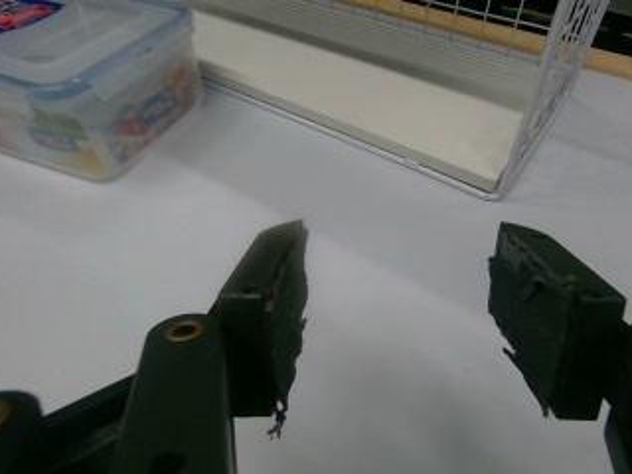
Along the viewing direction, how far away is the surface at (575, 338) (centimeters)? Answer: About 7 cm
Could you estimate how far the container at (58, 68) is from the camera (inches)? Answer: About 10 in
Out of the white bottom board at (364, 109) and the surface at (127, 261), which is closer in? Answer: The surface at (127, 261)
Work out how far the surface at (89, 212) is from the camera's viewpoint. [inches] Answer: About 11 in
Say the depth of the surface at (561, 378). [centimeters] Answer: About 7 cm
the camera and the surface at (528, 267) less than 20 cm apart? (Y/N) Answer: Y
